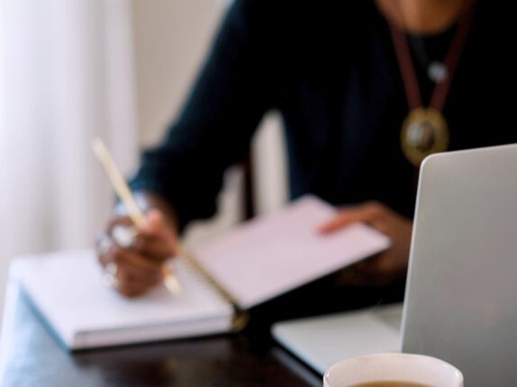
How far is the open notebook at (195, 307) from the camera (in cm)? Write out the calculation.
Edge pixels: (37, 314), (387, 240)
Physical size ~ 31.7 cm
Apparent size = sqrt((387 - 37)**2 + (314 - 240)**2) = 358 px
Focal length ~ 2090 px
Depth = focal length * physical size / apparent size = 2090 * 31.7 / 358 = 185.1 cm
